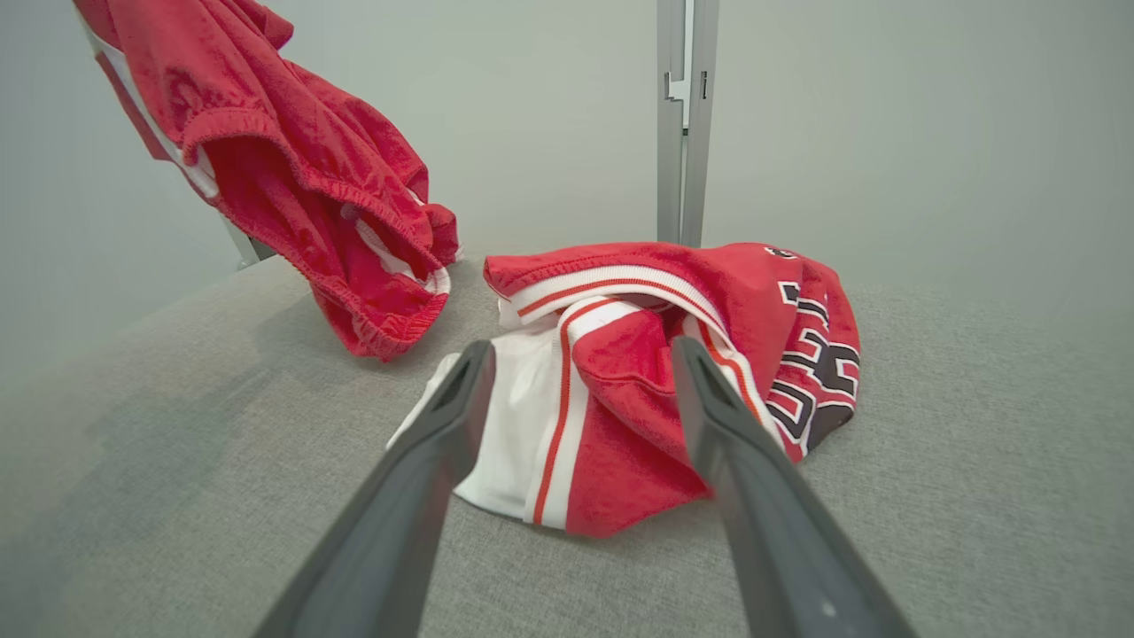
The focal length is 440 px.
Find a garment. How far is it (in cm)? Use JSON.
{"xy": [580, 470], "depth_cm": 17.2}
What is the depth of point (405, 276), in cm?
29.7
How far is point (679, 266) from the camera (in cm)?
20.7
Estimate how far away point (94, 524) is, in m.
0.23
